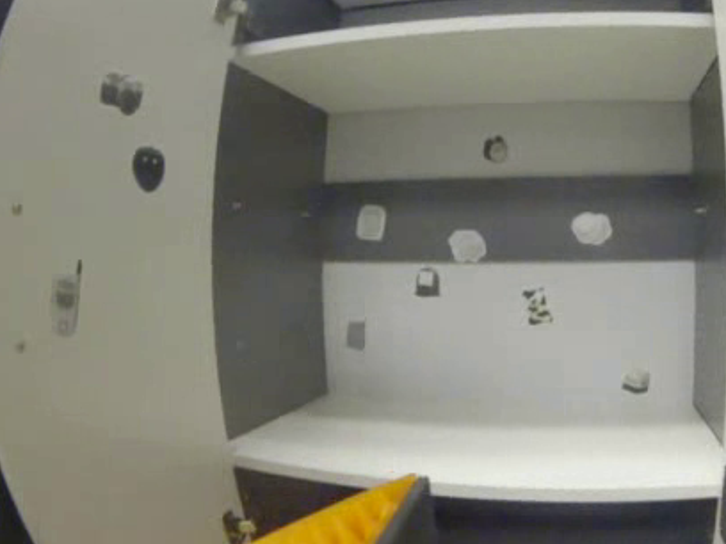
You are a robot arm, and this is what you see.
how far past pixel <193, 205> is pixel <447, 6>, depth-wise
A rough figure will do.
193 mm
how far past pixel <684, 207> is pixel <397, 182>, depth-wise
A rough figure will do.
126 mm
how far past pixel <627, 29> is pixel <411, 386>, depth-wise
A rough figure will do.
362 mm
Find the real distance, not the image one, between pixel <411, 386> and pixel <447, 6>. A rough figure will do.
615 mm
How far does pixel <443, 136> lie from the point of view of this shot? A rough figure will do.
749 mm
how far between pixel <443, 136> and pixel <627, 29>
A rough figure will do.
345 mm
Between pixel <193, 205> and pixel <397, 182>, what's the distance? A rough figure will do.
329 mm
